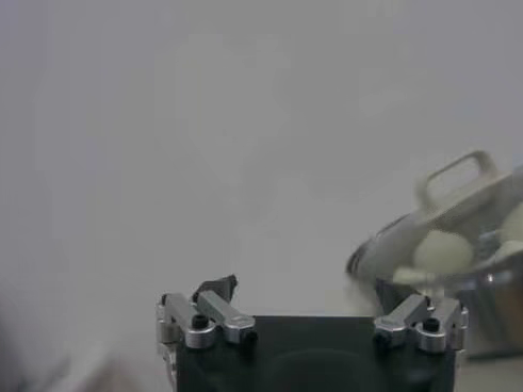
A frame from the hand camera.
please estimate depth for the point at <162, 242>
1: 40.4 inches
2: 56.6 inches
3: 28.8 inches
4: 20.5 inches

3: 28.8 inches

Please determine how far apart the point at <162, 242> and the point at <152, 149> are.
1: 7.5 inches
2: 3.5 inches

1: 7.5 inches

How far does the camera sit from the point at <100, 193>?
1: 53.8 inches
2: 29.3 inches

2: 29.3 inches

From where this photo was taken, how far away is the point at <152, 149>?
1: 63.7 inches
2: 138.7 inches
3: 13.4 inches
4: 29.2 inches

4: 29.2 inches

Tell me the distance from the viewpoint to the point at <236, 305>.
1: 17.7 inches
2: 28.2 inches

2: 28.2 inches

How far from the camera would you say the point at <140, 355> is?
1: 46.2 inches
2: 122.1 inches
3: 75.1 inches
4: 28.4 inches

4: 28.4 inches

Distance from the point at <100, 193> to the point at <140, 355>?
1: 21.8 inches
2: 13.3 inches

2: 13.3 inches

what depth is the point at <310, 289> at
1: 129.7 inches
2: 27.9 inches
3: 13.0 inches
4: 60.2 inches

2: 27.9 inches

